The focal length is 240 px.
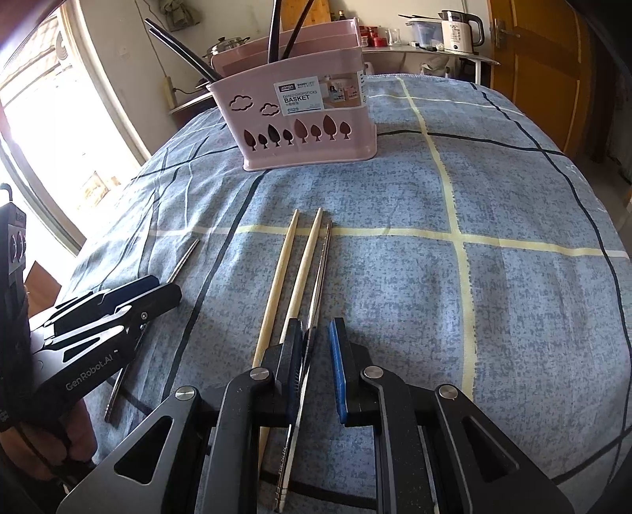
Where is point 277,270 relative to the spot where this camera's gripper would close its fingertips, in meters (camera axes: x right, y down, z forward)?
(-0.025, -0.034, 0.026)

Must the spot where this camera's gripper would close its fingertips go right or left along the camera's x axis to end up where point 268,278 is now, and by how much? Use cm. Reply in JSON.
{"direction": "left", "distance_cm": 3.1}

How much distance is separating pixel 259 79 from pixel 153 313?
202 millimetres

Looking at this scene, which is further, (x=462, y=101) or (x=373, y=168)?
(x=462, y=101)

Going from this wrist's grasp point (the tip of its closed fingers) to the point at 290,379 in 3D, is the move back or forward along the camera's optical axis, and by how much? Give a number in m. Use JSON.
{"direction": "back", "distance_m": 0.052}

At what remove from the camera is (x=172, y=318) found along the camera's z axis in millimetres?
154

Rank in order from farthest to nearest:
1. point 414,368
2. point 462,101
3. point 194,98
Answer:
point 194,98 → point 462,101 → point 414,368

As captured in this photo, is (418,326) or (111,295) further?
(111,295)

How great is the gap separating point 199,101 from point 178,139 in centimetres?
95.9

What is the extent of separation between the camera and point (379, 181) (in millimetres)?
186

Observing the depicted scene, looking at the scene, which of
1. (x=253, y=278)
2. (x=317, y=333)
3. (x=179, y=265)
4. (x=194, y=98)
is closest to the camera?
(x=317, y=333)

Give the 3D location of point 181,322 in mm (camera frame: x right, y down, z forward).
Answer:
(-94, 40, 151)

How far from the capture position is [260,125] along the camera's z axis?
20.5 centimetres

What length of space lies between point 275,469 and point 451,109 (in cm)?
42.5

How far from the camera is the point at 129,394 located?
124mm

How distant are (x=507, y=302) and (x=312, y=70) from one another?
0.215 meters

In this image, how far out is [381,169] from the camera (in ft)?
0.634

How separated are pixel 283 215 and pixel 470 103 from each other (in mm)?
364

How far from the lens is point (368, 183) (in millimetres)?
187

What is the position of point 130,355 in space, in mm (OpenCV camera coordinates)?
(-95, 46, 92)

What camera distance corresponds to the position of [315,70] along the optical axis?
14.9 centimetres

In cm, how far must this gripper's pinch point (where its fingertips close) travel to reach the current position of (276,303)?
3.1

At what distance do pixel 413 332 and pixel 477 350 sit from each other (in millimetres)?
37

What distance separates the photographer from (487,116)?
233mm

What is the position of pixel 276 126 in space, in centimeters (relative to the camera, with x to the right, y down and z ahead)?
(-3.6, -13.2, 20.4)

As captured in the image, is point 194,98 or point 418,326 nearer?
point 418,326

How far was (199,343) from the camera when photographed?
0.455 ft
